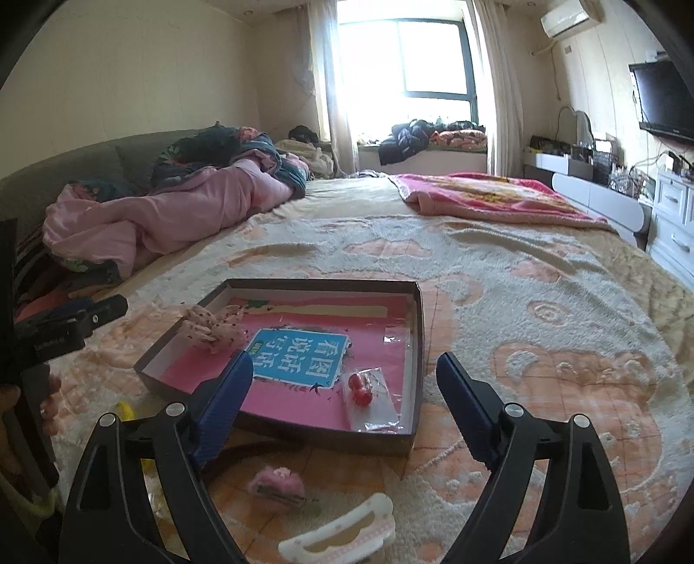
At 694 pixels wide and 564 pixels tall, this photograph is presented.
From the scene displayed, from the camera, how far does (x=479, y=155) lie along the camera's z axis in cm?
230.2

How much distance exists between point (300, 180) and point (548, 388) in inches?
50.47

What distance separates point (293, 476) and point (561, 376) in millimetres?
275

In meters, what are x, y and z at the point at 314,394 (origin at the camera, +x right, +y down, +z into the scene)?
(-0.028, 0.105, 0.242)

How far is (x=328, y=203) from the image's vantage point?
1034 mm

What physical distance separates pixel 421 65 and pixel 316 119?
161.5 centimetres

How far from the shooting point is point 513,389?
209 millimetres

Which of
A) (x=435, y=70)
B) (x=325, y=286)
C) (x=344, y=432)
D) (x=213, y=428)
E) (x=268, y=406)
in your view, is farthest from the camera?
(x=435, y=70)

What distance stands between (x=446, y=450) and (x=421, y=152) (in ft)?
9.27

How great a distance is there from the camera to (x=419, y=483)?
150 mm

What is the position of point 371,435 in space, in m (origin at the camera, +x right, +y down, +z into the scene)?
(0.019, 0.102, 0.160)

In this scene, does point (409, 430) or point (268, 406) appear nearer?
point (409, 430)

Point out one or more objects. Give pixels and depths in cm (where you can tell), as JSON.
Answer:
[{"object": "pink fluffy clip", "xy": [278, 482], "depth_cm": 13.5}, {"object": "pink dotted scrunchie", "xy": [213, 332], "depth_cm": 29.9}, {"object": "shallow pink-lined box", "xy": [417, 330]}]

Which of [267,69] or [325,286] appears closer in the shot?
[325,286]

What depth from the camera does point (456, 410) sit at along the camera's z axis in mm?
87

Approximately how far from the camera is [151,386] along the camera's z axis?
0.743 ft

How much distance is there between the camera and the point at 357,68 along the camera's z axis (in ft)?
8.19

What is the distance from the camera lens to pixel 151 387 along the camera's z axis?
228 mm
